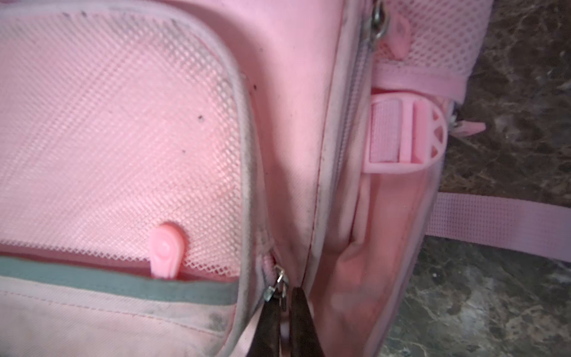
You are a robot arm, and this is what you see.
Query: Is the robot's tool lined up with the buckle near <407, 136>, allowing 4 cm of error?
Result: No.
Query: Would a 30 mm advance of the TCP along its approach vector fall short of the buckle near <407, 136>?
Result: No.
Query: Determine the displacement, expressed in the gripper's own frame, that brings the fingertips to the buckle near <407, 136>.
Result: Right 4.9 cm, up 6.8 cm, forward 1.5 cm.
